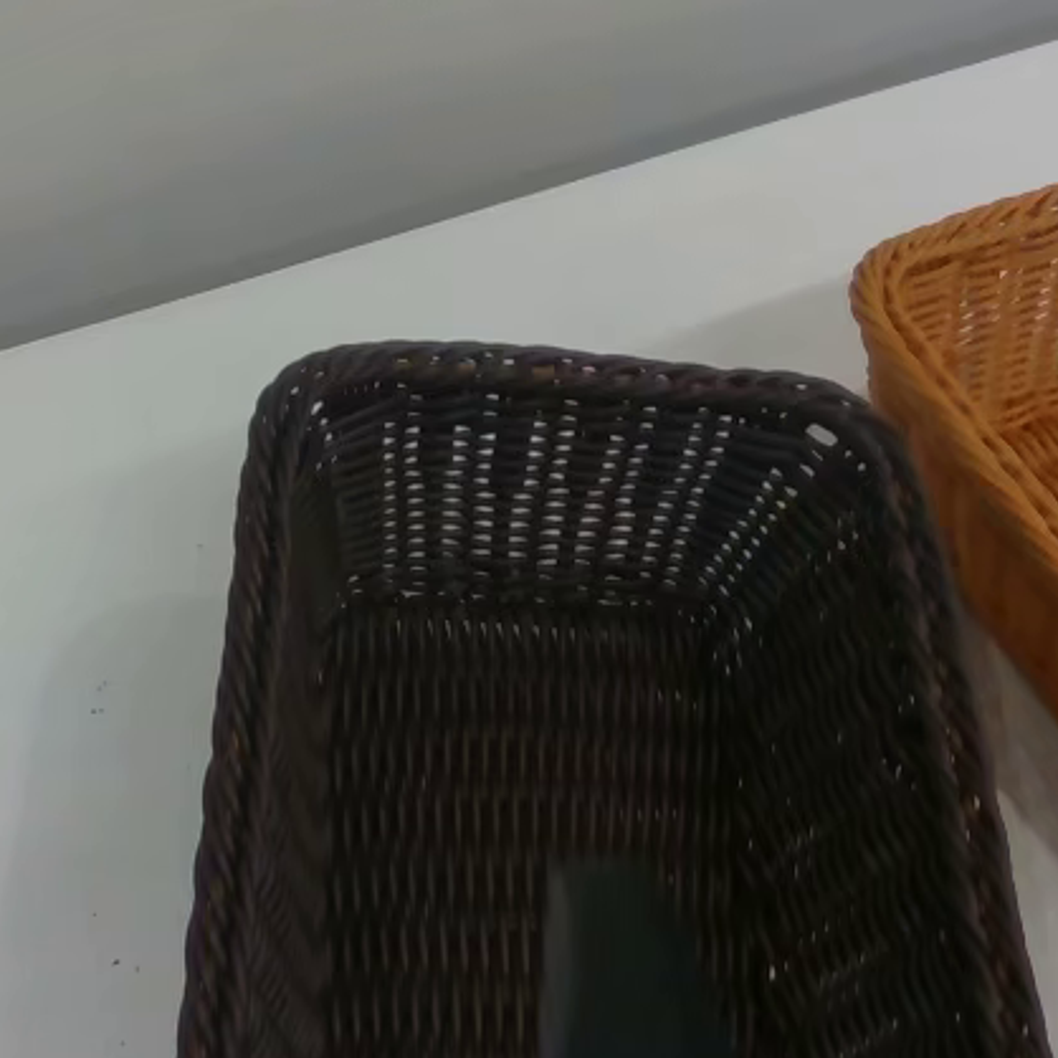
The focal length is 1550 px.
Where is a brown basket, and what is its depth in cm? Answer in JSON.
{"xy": [570, 606], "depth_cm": 54.4}
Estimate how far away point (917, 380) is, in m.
0.513
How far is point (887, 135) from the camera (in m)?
0.709
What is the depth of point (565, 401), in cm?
49.3
